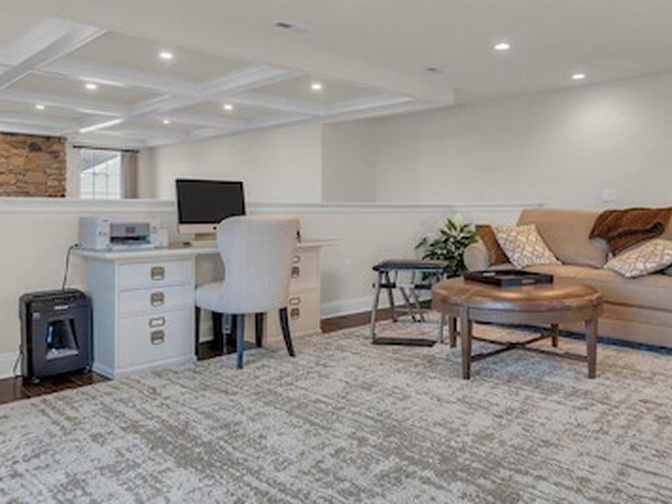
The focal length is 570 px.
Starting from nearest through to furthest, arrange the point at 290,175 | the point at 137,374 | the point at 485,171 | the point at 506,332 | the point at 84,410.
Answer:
1. the point at 84,410
2. the point at 137,374
3. the point at 506,332
4. the point at 485,171
5. the point at 290,175

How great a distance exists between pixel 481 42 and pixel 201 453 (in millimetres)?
3783

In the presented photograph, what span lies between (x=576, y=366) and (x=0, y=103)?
7.73 meters

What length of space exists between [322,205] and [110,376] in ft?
8.13

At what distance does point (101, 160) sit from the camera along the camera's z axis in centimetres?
1190

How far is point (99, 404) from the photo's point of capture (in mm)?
3223

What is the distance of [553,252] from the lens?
4.76m

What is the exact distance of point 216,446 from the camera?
260cm

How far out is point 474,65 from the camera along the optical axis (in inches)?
211

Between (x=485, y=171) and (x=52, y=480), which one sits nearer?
(x=52, y=480)

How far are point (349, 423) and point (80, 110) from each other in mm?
6812

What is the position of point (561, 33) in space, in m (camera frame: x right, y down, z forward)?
(1.81, -1.75, 4.26)

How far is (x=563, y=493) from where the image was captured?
2.03 m

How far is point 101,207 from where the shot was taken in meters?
4.17

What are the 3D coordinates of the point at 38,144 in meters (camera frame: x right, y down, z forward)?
(-4.95, -1.86, 10.25)

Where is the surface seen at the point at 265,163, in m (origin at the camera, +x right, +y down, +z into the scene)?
(-1.07, -1.43, 9.25)

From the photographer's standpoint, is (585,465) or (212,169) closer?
(585,465)

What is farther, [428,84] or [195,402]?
[428,84]

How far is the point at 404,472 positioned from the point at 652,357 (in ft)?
7.65

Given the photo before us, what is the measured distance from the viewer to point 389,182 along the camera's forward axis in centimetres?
850

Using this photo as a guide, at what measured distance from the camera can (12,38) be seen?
4968 mm

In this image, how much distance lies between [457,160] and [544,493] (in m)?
5.93

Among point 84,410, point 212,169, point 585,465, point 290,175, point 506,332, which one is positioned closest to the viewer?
point 585,465
